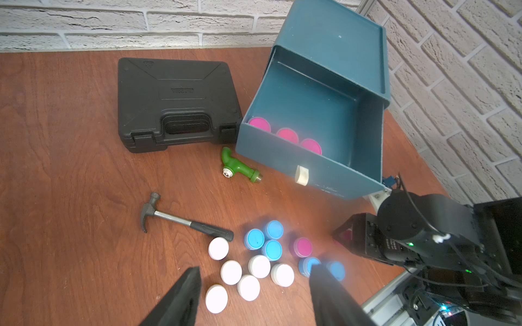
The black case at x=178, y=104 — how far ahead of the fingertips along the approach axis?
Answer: 31.9 centimeters or so.
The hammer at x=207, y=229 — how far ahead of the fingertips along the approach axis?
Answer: 19.3 centimeters or so.
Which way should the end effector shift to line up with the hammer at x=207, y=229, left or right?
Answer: Confirmed: left.
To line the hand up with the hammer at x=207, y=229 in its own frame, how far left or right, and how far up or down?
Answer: It's 9.2 centimeters left and 16.0 centimeters down.
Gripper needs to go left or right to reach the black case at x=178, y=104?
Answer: Pretty sure it's left.
